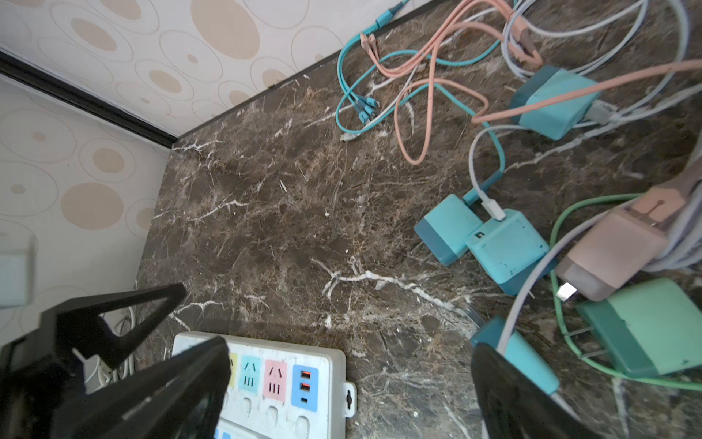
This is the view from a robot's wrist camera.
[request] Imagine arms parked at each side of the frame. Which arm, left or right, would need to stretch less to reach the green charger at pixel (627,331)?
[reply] right
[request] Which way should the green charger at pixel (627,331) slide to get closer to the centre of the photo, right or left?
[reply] left
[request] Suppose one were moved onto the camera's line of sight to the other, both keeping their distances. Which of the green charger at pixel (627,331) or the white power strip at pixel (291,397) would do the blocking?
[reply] the green charger
